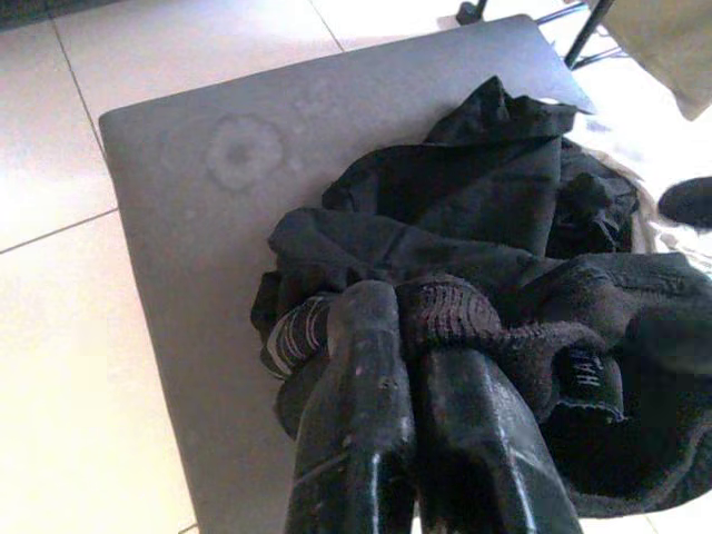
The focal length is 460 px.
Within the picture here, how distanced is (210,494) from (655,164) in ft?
1.592

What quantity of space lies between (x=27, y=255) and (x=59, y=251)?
5.5cm

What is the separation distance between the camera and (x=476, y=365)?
66 millimetres

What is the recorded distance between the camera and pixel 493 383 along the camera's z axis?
0.064m

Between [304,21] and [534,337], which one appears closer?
[534,337]

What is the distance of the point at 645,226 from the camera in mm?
371

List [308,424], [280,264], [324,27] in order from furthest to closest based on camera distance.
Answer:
[324,27] > [280,264] > [308,424]

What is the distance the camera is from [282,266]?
33.6cm

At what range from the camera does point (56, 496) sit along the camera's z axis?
69.2cm

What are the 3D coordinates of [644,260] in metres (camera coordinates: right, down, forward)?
(0.082, -0.002, 0.128)

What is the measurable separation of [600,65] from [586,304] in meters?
1.204

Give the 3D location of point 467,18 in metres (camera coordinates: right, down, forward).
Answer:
(0.257, -0.575, 1.034)

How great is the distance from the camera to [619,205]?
37.1 cm

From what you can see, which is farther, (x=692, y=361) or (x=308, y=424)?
(x=692, y=361)

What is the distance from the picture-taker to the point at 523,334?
0.248 feet

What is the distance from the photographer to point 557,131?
40.0 cm

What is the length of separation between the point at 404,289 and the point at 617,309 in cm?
6.7

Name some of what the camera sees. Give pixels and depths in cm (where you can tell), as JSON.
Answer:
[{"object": "grey cushion", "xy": [213, 167], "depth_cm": 46.2}, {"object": "black garment", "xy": [490, 235]}]
